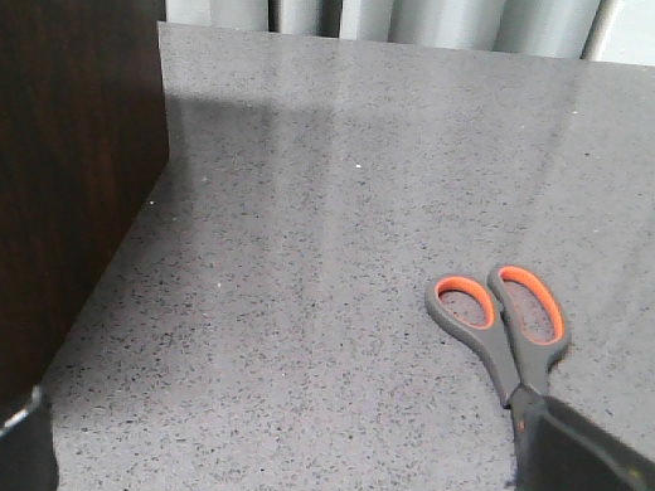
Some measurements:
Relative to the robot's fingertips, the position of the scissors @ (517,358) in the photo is higher.
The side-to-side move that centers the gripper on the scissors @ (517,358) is 4.7 inches to the right.
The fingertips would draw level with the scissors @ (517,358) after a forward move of 7.6 inches.
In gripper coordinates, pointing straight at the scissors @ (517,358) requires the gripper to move down.
